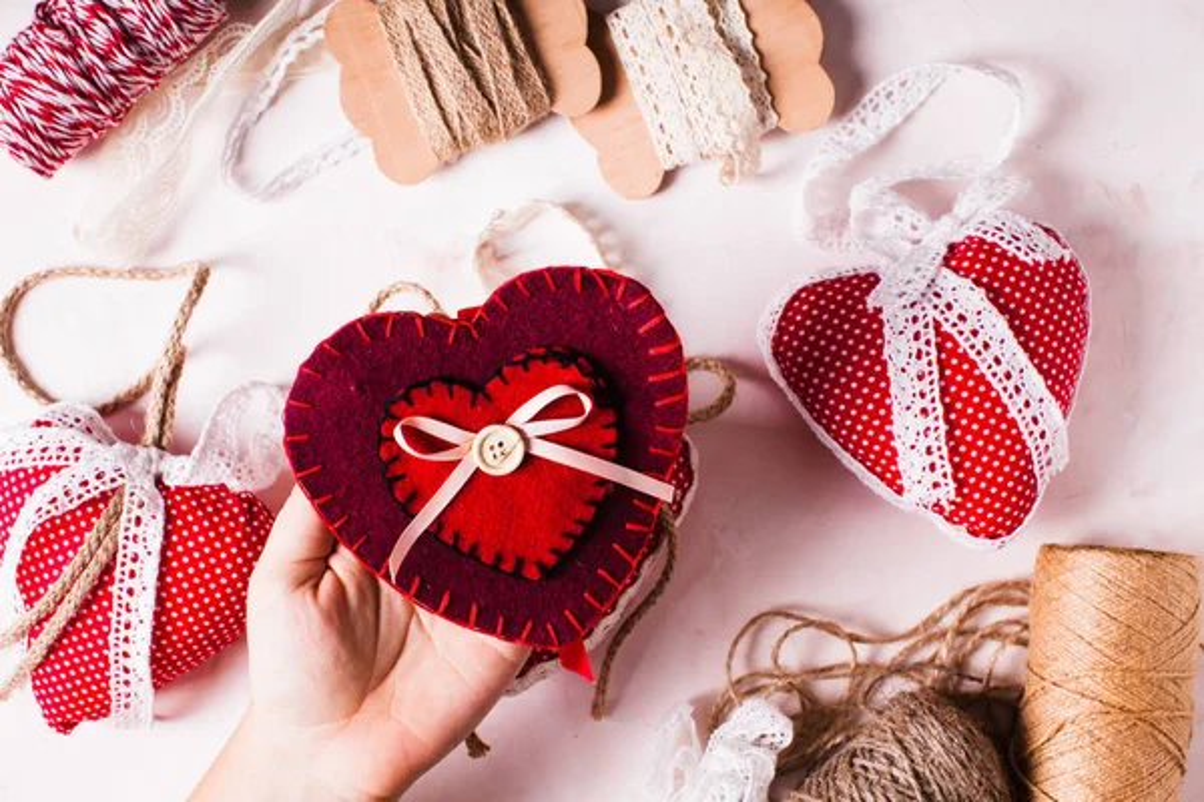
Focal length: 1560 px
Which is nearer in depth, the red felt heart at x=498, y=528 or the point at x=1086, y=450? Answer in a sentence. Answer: Between the red felt heart at x=498, y=528 and the point at x=1086, y=450, the one more in the foreground is the red felt heart at x=498, y=528.
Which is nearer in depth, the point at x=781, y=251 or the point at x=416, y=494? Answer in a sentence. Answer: Between the point at x=781, y=251 and the point at x=416, y=494, the one more in the foreground is the point at x=416, y=494.
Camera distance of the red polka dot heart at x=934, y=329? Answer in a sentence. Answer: The z-distance from the camera to the red polka dot heart at x=934, y=329 is 52.5 cm.
